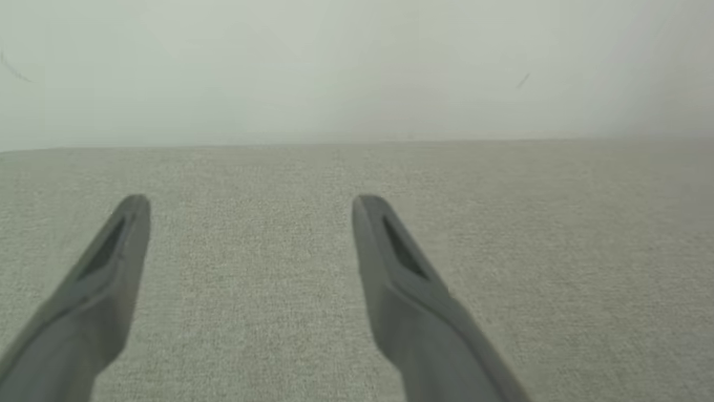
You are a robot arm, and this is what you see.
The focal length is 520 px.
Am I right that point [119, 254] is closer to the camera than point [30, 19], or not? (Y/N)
Y
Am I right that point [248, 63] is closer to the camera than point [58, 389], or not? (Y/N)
N
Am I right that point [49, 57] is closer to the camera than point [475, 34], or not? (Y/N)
Y
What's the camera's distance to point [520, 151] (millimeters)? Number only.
458
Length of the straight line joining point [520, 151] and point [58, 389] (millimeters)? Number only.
436
